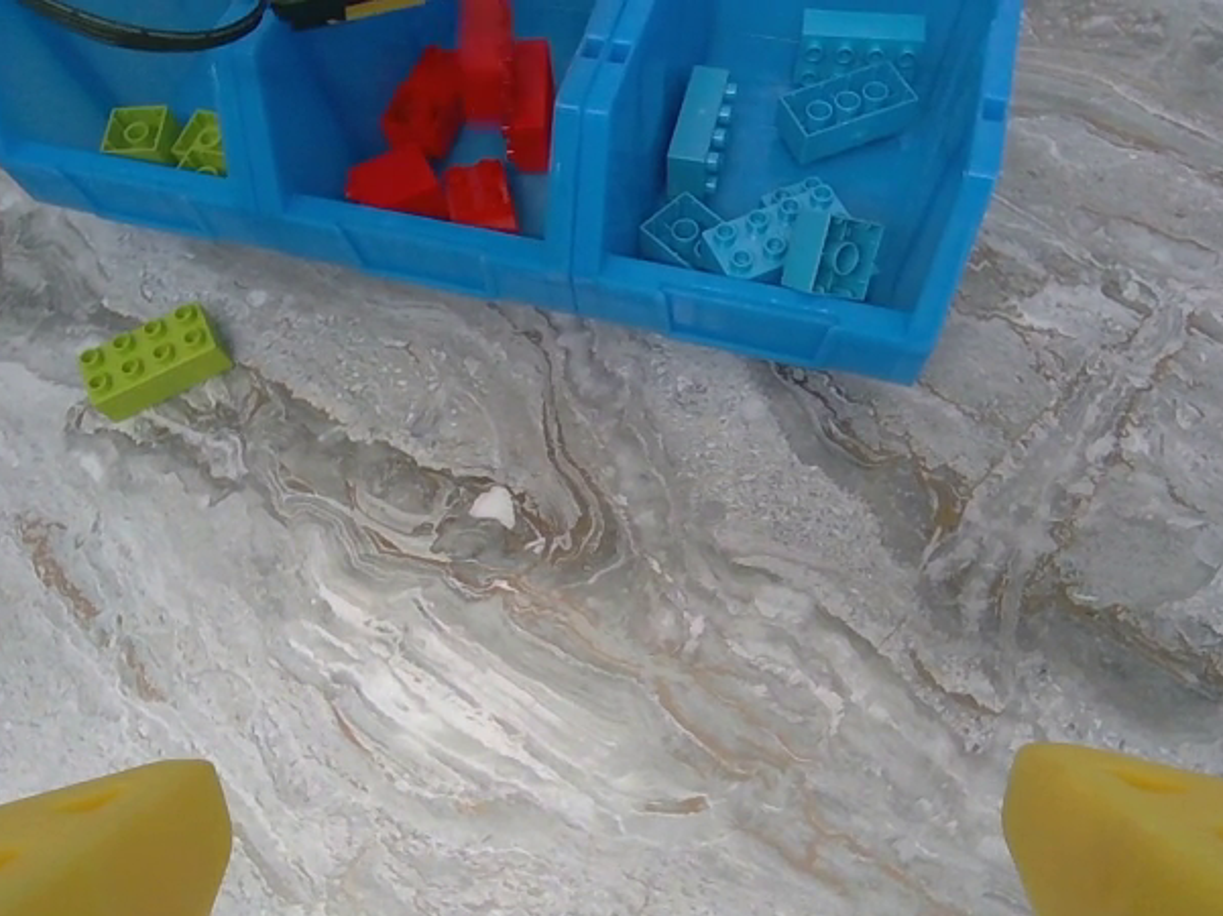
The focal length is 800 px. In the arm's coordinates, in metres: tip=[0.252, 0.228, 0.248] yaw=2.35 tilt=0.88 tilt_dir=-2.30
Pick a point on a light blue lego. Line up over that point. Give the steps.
Light blue lego: pixel (863, 106)
Where the gripper would land: (665, 836)
Error right in the picture: about 0.119 m
Error up in the picture: about 0.346 m
Picture right, in the arm's axes = (cos(yaw), sin(yaw)) = (cos(2.35), sin(2.35)) = (-0.703, 0.711)
Picture up, in the arm's axes = (-sin(yaw), cos(yaw)) = (-0.711, -0.703)
Move = error right * picture right + error up * picture up = 0.119 * (-0.703, 0.711) + 0.346 * (-0.711, -0.703) = (-0.330, -0.159) m
New position = tip + move = (0.252, 0.228) + (-0.330, -0.159) = (-0.078, 0.069) m
Distance to move = sqrt((-0.330)^2 + (-0.159)^2) = 0.366 m
Lined up before the move (within 0.02 m)? 0.366 >= 0.02, so no
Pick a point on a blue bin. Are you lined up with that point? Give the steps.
Blue bin: pixel (300, 96)
Where the gripper would land: (665, 836)
Error right in the picture: about -0.150 m
Error up in the picture: about 0.308 m
Picture right, in the arm's axes = (cos(yaw), sin(yaw)) = (cos(2.35), sin(2.35)) = (-0.703, 0.711)
Picture up, in the arm's axes = (-sin(yaw), cos(yaw)) = (-0.711, -0.703)
Move = error right * picture right + error up * picture up = -0.150 * (-0.703, 0.711) + 0.308 * (-0.711, -0.703) = (-0.114, -0.323) m
New position = tip + move = (0.252, 0.228) + (-0.114, -0.323) = (0.138, -0.095) m
Distance to move = sqrt((-0.114)^2 + (-0.323)^2) = 0.343 m
Lined up (within 0.02 m)? 0.343 >= 0.02, so no
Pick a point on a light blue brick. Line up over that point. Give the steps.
Light blue brick: pixel (841, 41)
Where the gripper would land: (665, 836)
Error right in the picture: about 0.111 m
Error up in the picture: about 0.378 m
Picture right, in the arm's axes = (cos(yaw), sin(yaw)) = (cos(2.35), sin(2.35)) = (-0.703, 0.711)
Picture up, in the arm's axes = (-sin(yaw), cos(yaw)) = (-0.711, -0.703)
Move = error right * picture right + error up * picture up = 0.111 * (-0.703, 0.711) + 0.378 * (-0.711, -0.703) = (-0.347, -0.187) m
New position = tip + move = (0.252, 0.228) + (-0.347, -0.187) = (-0.095, 0.041) m
Distance to move = sqrt((-0.347)^2 + (-0.187)^2) = 0.394 m
Lined up before the move (within 0.02 m)? 0.394 >= 0.02, so no
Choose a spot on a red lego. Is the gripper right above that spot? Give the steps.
Red lego: pixel (479, 198)
Where the gripper would land: (665, 836)
Error right in the picture: about -0.080 m
Error up in the picture: about 0.295 m
Picture right, in the arm's axes = (cos(yaw), sin(yaw)) = (cos(2.35), sin(2.35)) = (-0.703, 0.711)
Picture up, in the arm's axes = (-sin(yaw), cos(yaw)) = (-0.711, -0.703)
Move = error right * picture right + error up * picture up = -0.080 * (-0.703, 0.711) + 0.295 * (-0.711, -0.703) = (-0.154, -0.264) m
New position = tip + move = (0.252, 0.228) + (-0.154, -0.264) = (0.098, -0.036) m
Distance to move = sqrt((-0.154)^2 + (-0.264)^2) = 0.306 m
Lined up (within 0.02 m)? 0.306 >= 0.02, so no
